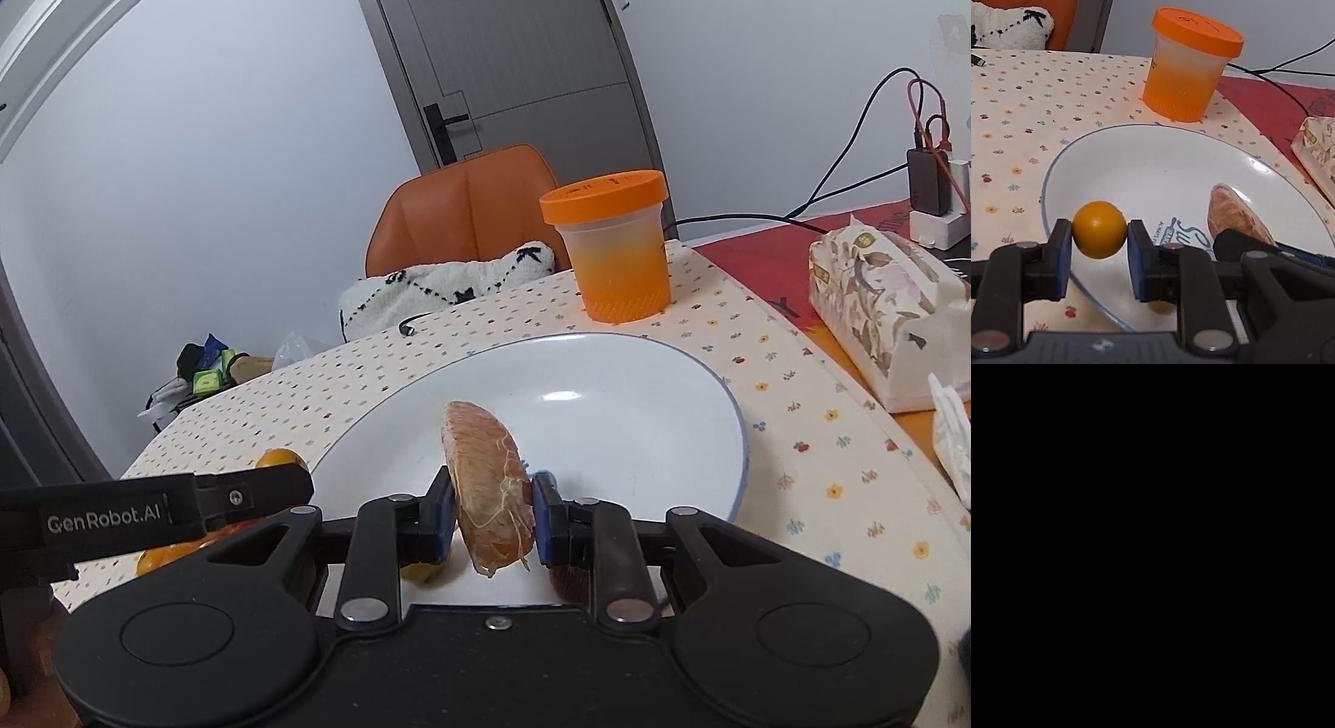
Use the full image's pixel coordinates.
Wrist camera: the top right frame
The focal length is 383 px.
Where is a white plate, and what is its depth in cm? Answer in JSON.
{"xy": [1157, 166], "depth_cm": 29.5}
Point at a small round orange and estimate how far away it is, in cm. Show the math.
Position in the image: (1099, 229)
Opposite edges: (1089, 202), (1109, 256)
Apparent size = sqrt((1109 - 1089)^2 + (256 - 202)^2) = 58 px
True size ≈ 2.3 cm
Distance from the camera = focal length * true size / apparent size = 383 * 2.3 / 58 = 15.2 cm
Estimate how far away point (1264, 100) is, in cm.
53.4
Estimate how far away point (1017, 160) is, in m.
0.29
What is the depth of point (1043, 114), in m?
0.36
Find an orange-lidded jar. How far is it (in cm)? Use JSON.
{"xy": [1188, 75], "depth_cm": 38.3}
